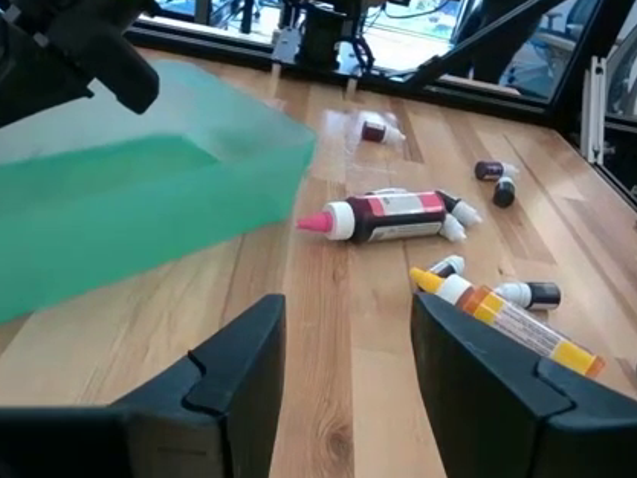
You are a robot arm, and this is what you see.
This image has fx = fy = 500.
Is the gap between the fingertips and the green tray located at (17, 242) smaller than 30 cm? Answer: Yes.
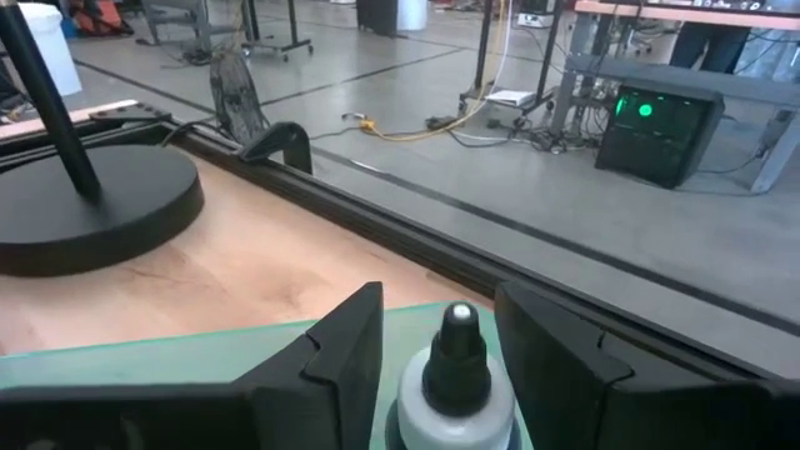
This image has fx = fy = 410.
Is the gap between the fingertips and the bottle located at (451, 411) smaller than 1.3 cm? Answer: No.
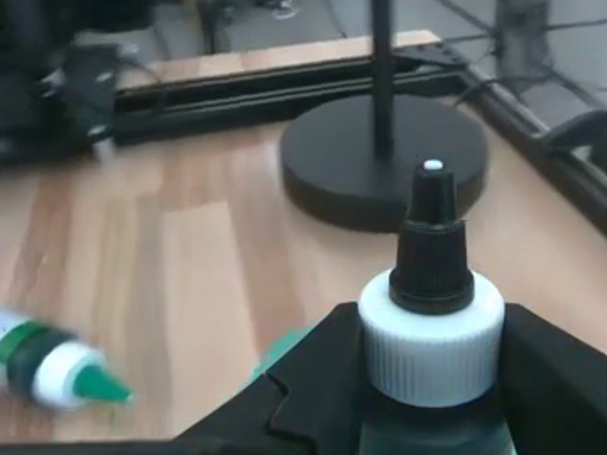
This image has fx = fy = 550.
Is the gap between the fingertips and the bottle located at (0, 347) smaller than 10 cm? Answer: No.
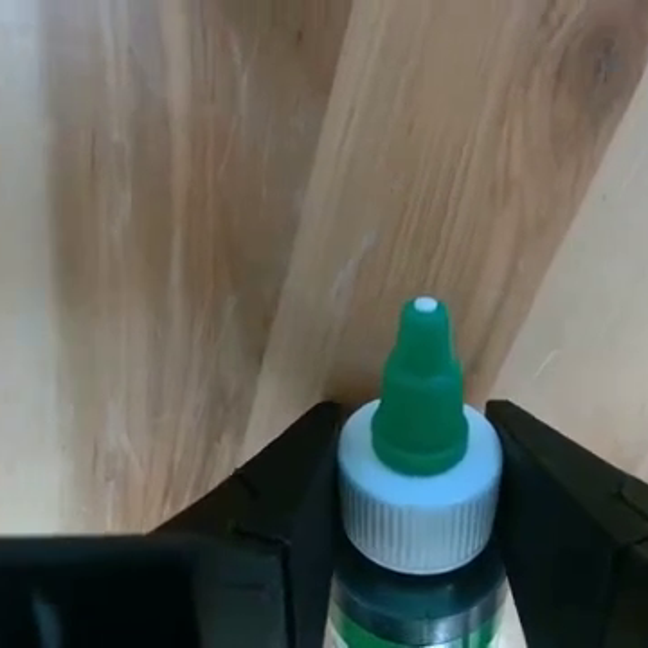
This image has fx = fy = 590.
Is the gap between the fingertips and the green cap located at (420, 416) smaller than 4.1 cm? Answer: Yes.
